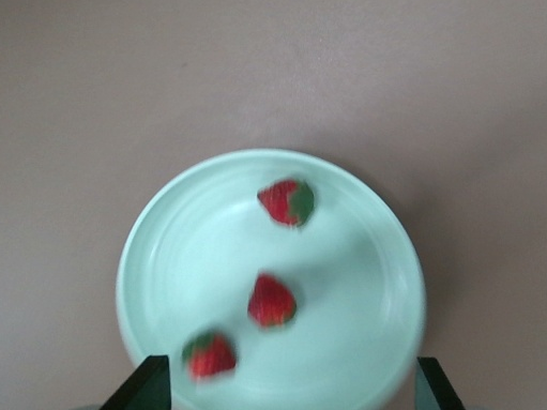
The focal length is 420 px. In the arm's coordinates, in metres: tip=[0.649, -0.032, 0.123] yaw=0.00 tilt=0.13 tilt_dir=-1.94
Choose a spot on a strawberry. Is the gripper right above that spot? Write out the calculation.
Strawberry: pixel (287, 199)
Going straight down, the gripper lands at: (313, 262)
Gap right in the picture ≈ -0.013 m
Gap up in the picture ≈ 0.049 m
Picture right, in the arm's axes = (cos(yaw), sin(yaw)) = (cos(0.00), sin(0.00)) = (1.000, 0.000)
Picture up, in the arm's axes = (-sin(yaw), cos(yaw)) = (0.000, 1.000)
Move = gap right × picture right + gap up × picture up = -0.013 × (1.000, 0.000) + 0.049 × (0.000, 1.000) = (-0.013, 0.049) m
Target = tip + move = (0.649, -0.032) + (-0.013, 0.049) = (0.636, 0.017) m
Distance to move = √((-0.013)² + 0.049²) = 0.051 m
Lined up (within 0.02 m)? 0.051 ≥ 0.02, so no
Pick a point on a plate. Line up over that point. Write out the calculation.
Plate: pixel (308, 380)
Going straight down, the gripper lands at: (313, 262)
Gap right in the picture ≈ -0.005 m
Gap up in the picture ≈ -0.087 m
Picture right, in the arm's axes = (cos(yaw), sin(yaw)) = (cos(0.00), sin(0.00)) = (1.000, 0.000)
Picture up, in the arm's axes = (-sin(yaw), cos(yaw)) = (0.000, 1.000)
Move = gap right × picture right + gap up × picture up = -0.005 × (1.000, 0.000) + (-0.087) × (0.000, 1.000) = (-0.005, -0.087) m
Target = tip + move = (0.649, -0.032) + (-0.005, -0.087) = (0.644, -0.119) m
Distance to move = √((-0.005)² + (-0.087)²) = 0.087 m
Lined up already (within 0.02 m)? 0.087 ≥ 0.02, so no
